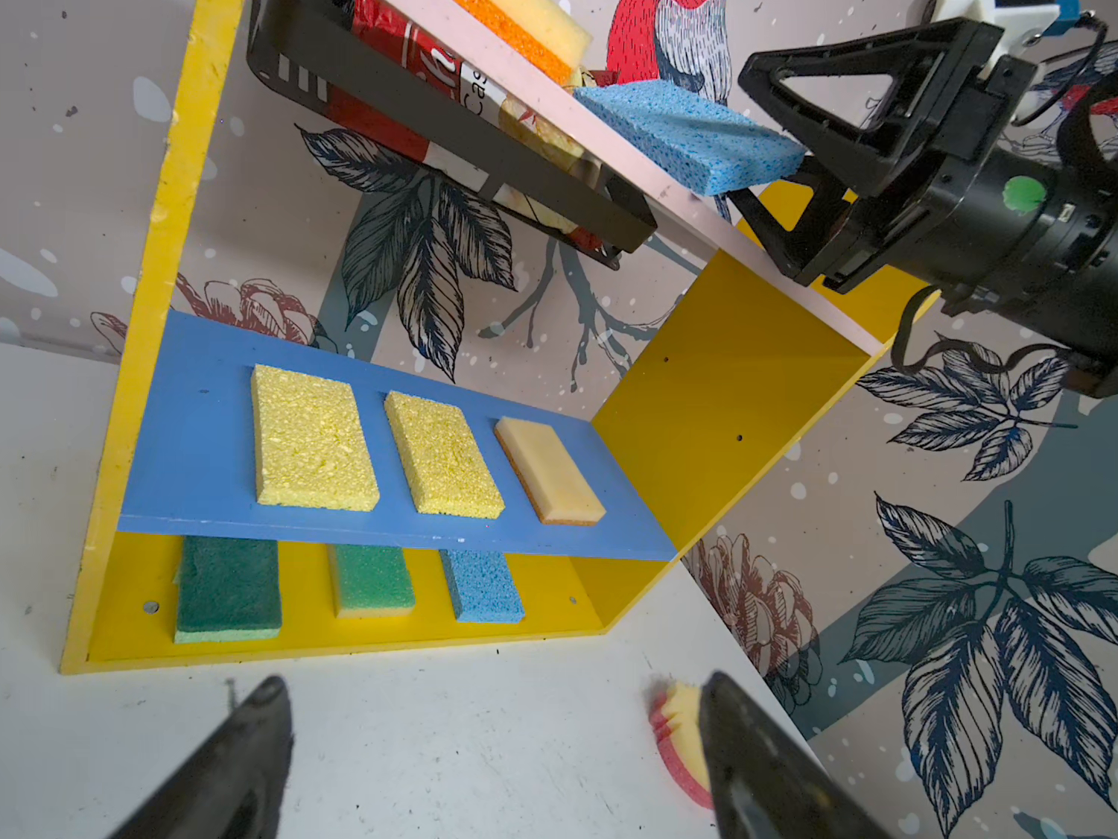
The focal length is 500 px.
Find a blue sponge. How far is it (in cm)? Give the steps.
Location: (696, 137)
Edge pixels: (584, 87), (773, 180)
Apparent size = sqrt((773 - 584)**2 + (180 - 87)**2) = 211 px
Actual size ~ 12.4 cm
Depth = focal length * actual size / apparent size = 500 * 12.4 / 211 = 29.4 cm
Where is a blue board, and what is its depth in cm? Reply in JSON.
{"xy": [194, 460], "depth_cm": 30.9}
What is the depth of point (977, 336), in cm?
62.7
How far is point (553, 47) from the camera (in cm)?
20.8
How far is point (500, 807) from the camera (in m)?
0.396
